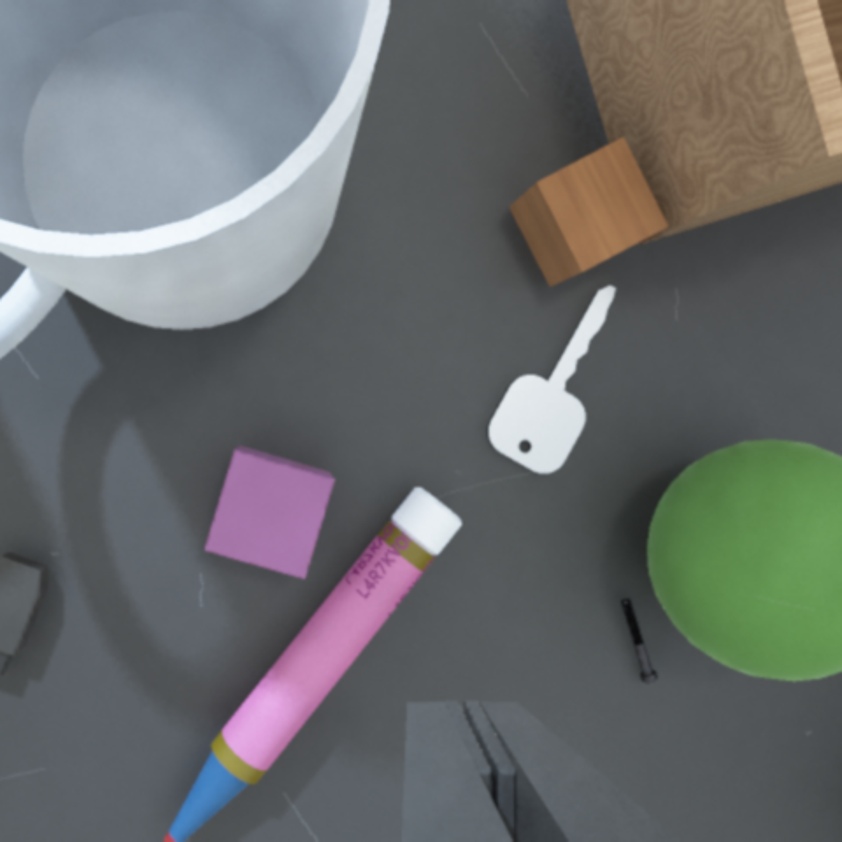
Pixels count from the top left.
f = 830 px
Advance the TCP 2.2 centimeters along its approach direction: would it remain short of point (x=121, y=300)? (yes/no)
yes

Distance of the cube at (x=588, y=213) from the lens? Reply in plain English.
The distance between the camera and the cube at (x=588, y=213) comes out to 21.1 centimeters.

Is the pointing axis of your fingers within 5 centimeters of the bolt at (x=639, y=642)? (yes/no)
no

What's the spacing between the jaw tips and the block at (x=271, y=511)? Reply in plain English.
Straight-line range from the fingertips to the block at (x=271, y=511): 8.6 centimeters.

Give the along-axis distance from the fingertip plane to the key at (x=546, y=402). Reply in plain English.
The key at (x=546, y=402) lies ahead of the gripper tips, along the gripper axis, by 9.9 centimeters.

